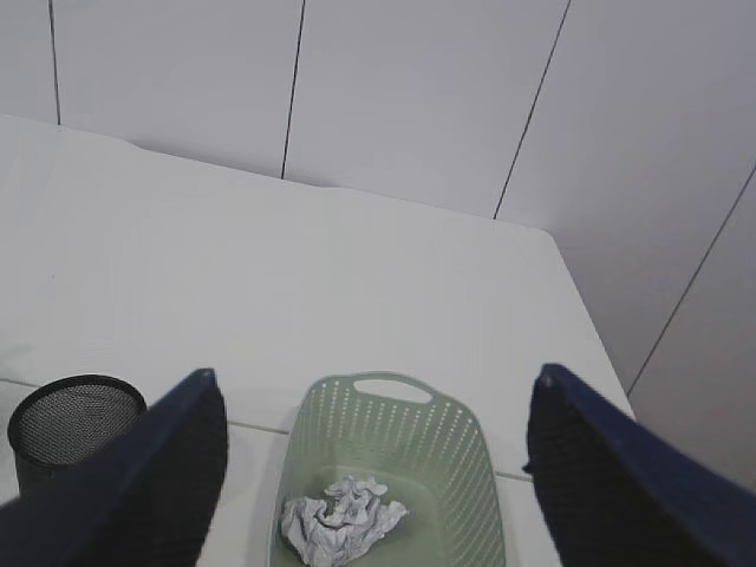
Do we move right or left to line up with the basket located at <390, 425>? Right
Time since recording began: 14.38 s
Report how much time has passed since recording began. 14.38 seconds have passed since recording began.
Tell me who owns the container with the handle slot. The photo doesn't show who owns it, so I can't tell.
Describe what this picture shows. A pale green basket with crumpled, light-coloured material inside stands on a white surface near a black mesh container, with two blurry dark gripper fingers in the foreground and pale panels behind.
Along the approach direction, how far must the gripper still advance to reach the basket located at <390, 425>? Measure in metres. 0.307 meters
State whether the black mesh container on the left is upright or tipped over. Upright
